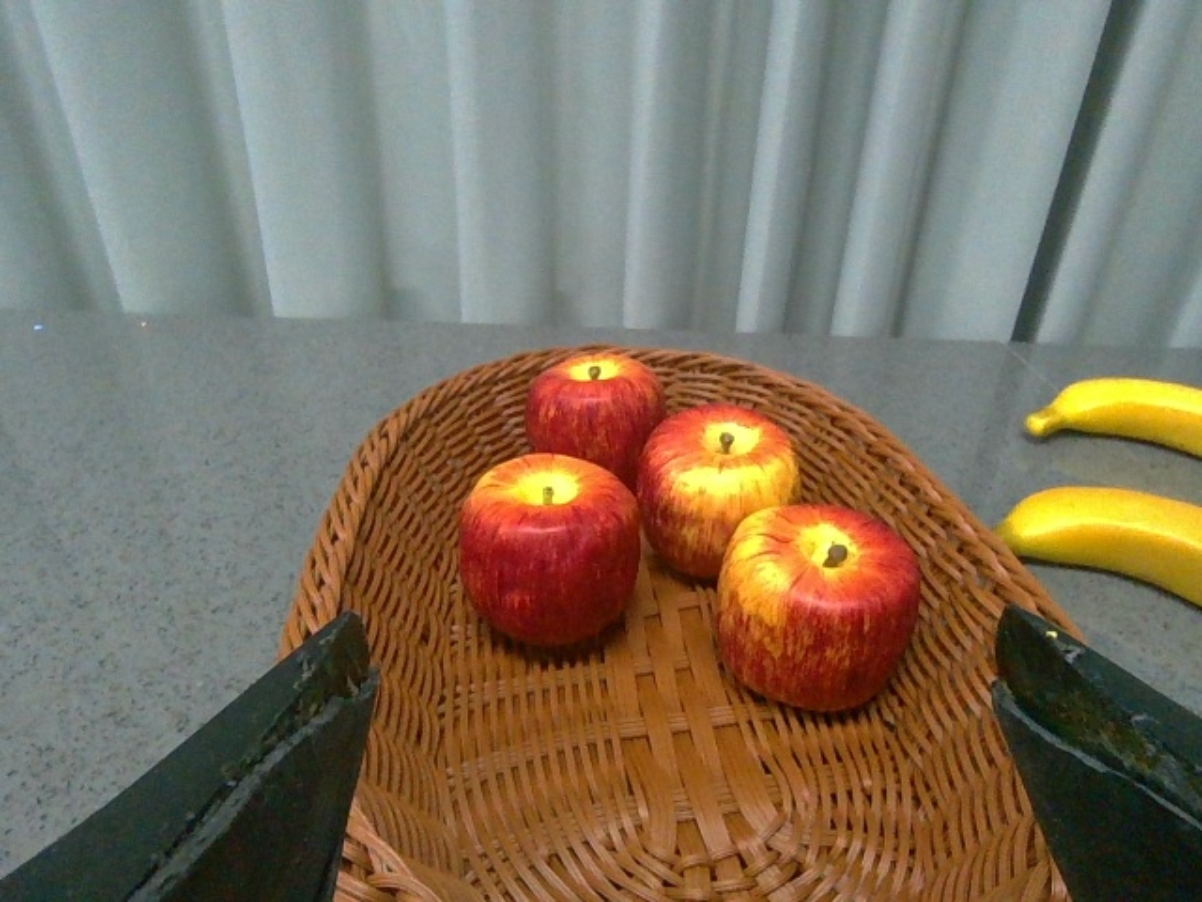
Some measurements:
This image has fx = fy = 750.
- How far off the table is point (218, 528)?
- 0.0in
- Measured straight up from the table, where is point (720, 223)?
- 3.4in
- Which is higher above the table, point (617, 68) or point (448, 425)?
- Point (617, 68)
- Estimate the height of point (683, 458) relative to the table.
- 2.8in
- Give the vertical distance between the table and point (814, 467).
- 1.6in
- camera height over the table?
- 8.7in
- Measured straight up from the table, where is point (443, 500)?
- 1.1in
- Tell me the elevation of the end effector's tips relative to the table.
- 6.0in
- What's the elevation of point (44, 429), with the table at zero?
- 0.0in
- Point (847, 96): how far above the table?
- 7.4in
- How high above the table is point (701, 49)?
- 8.6in
